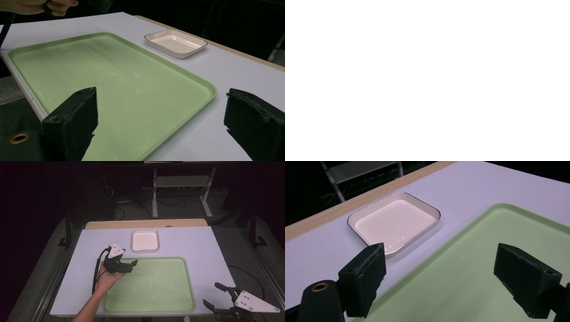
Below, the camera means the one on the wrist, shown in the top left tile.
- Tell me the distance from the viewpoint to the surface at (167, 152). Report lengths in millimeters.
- ~212 millimeters.
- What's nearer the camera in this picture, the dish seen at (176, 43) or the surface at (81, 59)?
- The surface at (81, 59).
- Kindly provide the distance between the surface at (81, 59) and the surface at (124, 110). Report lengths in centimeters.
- ~19.1 centimeters.
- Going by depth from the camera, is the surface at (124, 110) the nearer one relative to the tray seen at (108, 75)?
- Yes.
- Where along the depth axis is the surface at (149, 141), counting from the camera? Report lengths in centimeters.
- ~21.9 centimeters.
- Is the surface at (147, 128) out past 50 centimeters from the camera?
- No.
